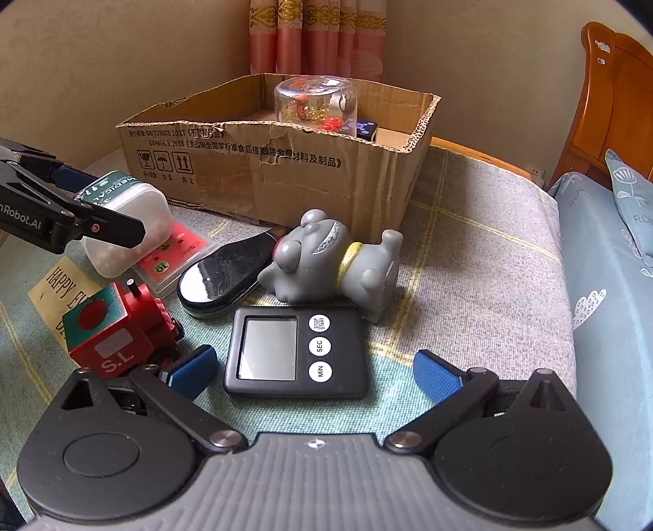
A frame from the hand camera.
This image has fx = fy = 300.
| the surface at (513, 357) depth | 15.2cm |
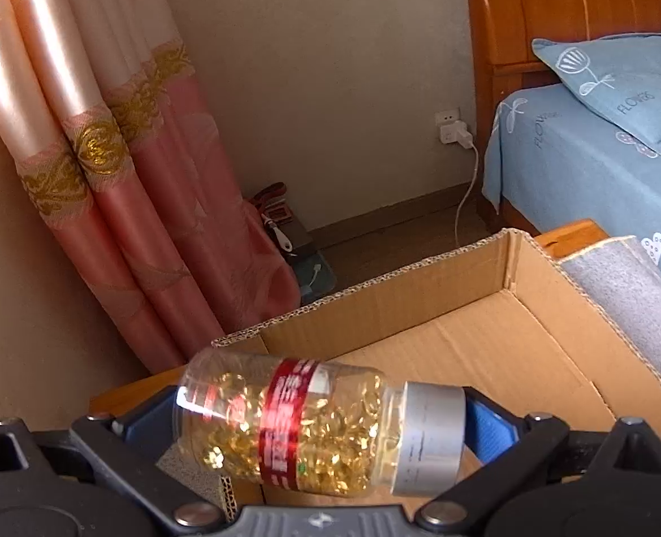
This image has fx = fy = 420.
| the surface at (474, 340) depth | 31.3cm |
